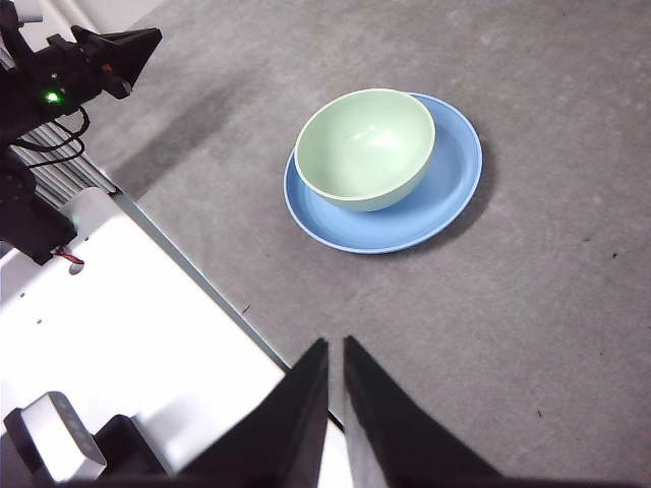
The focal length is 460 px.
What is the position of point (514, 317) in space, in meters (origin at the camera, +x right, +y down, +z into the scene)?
(0.148, 0.062, 0.379)

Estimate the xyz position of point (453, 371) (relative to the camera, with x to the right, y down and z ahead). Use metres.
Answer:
(0.096, 0.104, 0.370)

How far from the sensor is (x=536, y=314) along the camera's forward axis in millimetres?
376

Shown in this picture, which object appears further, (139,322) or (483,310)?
(139,322)

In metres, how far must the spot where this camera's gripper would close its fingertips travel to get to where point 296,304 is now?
0.315

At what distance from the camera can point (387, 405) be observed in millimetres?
85

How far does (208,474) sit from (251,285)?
1.301ft

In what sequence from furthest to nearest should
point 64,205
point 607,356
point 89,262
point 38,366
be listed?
point 64,205
point 89,262
point 38,366
point 607,356

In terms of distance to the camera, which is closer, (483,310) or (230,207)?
(483,310)

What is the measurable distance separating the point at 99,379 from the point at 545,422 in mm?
397

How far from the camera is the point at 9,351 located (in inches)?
19.29

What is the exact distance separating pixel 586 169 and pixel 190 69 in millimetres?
523

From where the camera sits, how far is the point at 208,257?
48.7 cm

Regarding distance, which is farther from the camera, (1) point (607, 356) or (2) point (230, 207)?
(2) point (230, 207)

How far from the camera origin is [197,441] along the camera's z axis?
39.4cm

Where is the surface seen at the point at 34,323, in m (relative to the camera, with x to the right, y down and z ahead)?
(-0.325, 0.088, 0.500)

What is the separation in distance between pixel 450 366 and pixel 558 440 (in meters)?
0.090

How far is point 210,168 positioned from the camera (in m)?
0.550

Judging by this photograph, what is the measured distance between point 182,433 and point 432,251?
0.901 ft

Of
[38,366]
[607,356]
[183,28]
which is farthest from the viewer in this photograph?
[183,28]

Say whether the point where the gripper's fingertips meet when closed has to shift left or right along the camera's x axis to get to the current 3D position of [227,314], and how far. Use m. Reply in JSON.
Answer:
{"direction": "left", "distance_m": 0.105}

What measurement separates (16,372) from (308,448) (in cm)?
51.2

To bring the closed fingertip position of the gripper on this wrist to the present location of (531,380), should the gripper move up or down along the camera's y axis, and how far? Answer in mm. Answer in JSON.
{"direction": "down", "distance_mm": 76}

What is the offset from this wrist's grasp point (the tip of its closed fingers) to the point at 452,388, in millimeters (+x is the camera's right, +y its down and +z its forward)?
(93, 86, 241)

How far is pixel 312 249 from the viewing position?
0.460 metres

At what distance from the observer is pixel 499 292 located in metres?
0.391

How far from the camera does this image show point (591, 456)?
321mm
